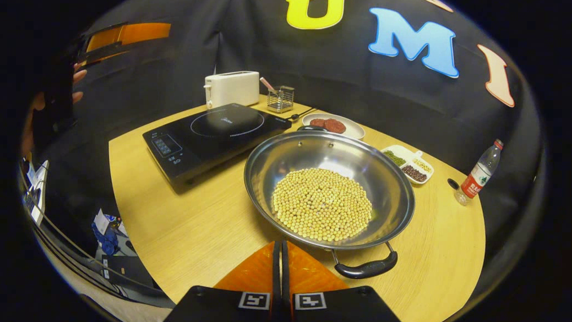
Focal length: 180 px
Between point (350, 273) and the bean-filled pot at (328, 189), the one more in the foreground is point (350, 273).
Between point (210, 278) and point (188, 181), the one more in the foreground is point (210, 278).
Between point (354, 115) and point (186, 211), the one more in the foreground is point (186, 211).
Between point (397, 183) and point (342, 241), the one more in the foreground is point (342, 241).
The distance of the bean-filled pot at (328, 189) from point (397, 183) is about 13 centimeters.
Going straight from point (342, 241) to point (210, 278) covers 19 centimeters.
